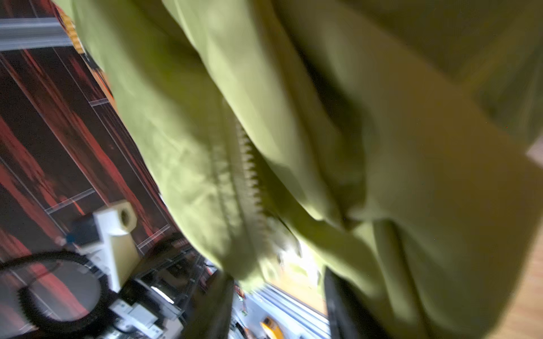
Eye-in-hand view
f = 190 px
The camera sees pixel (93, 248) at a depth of 8.0 inches.
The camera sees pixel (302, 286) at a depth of 11.5 inches.
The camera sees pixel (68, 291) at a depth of 21.7 inches.
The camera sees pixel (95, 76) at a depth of 20.8 inches.
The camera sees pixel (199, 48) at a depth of 2.4 inches.
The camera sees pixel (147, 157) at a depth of 3.3 inches.
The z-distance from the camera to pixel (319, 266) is 3.3 inches.
